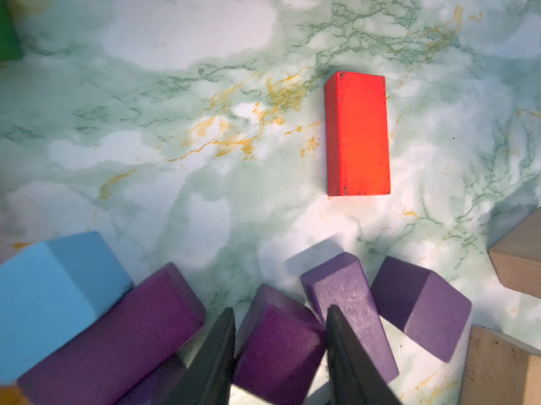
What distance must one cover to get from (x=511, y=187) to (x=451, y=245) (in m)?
0.066

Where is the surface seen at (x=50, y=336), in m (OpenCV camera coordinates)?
(-0.070, 0.040, 0.076)

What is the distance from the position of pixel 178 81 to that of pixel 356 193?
0.104 meters

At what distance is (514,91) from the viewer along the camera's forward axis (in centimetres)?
15.7

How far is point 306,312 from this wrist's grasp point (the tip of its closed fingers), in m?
0.015

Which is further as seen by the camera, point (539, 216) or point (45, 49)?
point (539, 216)

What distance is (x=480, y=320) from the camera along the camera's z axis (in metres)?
0.149

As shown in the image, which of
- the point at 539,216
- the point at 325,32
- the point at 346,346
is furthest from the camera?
the point at 539,216

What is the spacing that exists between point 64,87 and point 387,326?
202 millimetres

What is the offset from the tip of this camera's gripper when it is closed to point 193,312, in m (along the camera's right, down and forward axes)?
(-0.035, -0.002, 0.001)

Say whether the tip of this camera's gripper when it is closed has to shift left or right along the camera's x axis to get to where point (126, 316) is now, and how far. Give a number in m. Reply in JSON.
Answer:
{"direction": "left", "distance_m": 0.059}

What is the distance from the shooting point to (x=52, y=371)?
0.089 m

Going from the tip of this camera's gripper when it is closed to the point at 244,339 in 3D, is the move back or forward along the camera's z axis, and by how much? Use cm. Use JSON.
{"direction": "back", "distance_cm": 2.1}

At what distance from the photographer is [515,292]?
0.155 m

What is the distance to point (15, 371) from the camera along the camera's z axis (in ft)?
0.244

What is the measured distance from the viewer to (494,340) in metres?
0.133

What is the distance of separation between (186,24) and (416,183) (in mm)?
156

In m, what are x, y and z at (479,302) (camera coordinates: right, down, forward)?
(0.138, 0.062, 0.149)

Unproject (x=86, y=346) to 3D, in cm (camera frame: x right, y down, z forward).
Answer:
(-7.0, 5.1, 9.1)

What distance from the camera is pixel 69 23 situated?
10.2 centimetres

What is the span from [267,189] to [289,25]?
88 millimetres

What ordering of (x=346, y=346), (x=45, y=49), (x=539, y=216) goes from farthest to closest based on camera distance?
(x=539, y=216) > (x=45, y=49) > (x=346, y=346)

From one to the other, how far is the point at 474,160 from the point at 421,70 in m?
0.068

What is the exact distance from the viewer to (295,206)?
124mm

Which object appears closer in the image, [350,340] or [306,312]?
[350,340]

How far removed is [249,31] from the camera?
11.9cm
